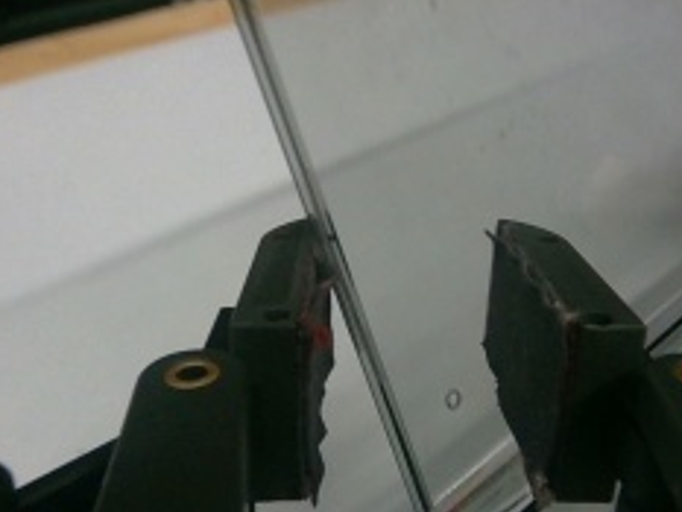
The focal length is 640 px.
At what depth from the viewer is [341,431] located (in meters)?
0.166

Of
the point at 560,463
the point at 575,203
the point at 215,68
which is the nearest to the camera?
the point at 560,463

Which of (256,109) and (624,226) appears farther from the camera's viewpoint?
(256,109)

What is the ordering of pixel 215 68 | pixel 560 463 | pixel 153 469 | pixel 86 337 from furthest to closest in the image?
1. pixel 215 68
2. pixel 86 337
3. pixel 560 463
4. pixel 153 469

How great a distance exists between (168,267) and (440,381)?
12.2 cm

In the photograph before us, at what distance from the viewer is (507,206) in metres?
0.126

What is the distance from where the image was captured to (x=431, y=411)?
108 mm

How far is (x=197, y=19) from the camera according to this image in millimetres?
372

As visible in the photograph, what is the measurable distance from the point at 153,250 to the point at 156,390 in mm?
148

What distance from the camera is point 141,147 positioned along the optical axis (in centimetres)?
25.1

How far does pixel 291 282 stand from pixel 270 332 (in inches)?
0.48

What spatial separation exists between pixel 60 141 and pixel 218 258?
9.5cm

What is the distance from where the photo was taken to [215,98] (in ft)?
0.918

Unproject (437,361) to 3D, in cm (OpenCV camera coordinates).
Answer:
(1.7, 1.8, 10.9)

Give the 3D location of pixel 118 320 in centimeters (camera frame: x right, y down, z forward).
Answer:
(-6.6, 1.9, 18.9)

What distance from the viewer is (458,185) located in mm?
122

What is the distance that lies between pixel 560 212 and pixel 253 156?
14.4 cm

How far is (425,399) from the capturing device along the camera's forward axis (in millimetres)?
107

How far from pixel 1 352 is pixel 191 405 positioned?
0.452 ft

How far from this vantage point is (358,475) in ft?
0.516

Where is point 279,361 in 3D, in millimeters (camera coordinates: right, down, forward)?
(-7, 13, 77)

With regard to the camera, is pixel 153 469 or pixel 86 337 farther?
pixel 86 337

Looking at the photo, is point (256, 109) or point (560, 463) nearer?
point (560, 463)
